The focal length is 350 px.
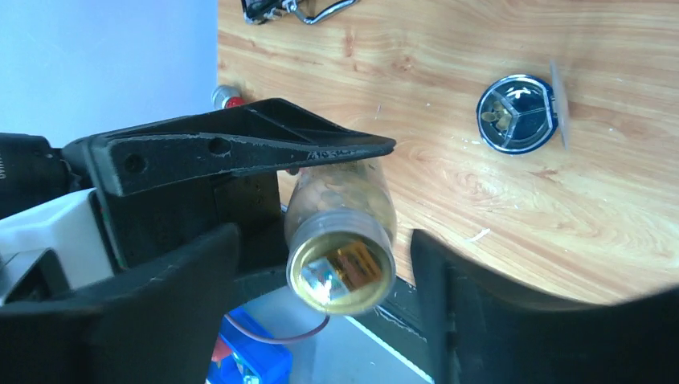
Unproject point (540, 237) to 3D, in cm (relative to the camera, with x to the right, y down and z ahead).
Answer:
(20.5, 4.6, 35.1)

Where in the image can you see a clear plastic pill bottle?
(341,200)

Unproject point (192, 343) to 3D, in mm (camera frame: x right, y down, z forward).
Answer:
(-44, 45, 102)

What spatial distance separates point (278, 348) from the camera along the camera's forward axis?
0.72 metres

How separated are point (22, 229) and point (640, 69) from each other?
401 mm

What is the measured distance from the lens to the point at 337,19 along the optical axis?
45.3 cm

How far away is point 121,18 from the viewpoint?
1.849 ft

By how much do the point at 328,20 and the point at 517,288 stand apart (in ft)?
1.52

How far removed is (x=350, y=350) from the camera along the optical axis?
1.930 feet

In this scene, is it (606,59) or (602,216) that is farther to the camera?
(602,216)

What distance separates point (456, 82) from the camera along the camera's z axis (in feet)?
1.22

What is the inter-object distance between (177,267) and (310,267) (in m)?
0.04

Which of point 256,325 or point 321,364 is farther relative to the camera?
point 256,325

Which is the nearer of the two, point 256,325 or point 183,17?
point 183,17

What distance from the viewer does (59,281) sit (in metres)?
0.13

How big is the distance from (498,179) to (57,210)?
0.36 m

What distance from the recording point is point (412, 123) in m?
0.42

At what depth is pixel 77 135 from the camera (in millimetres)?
585
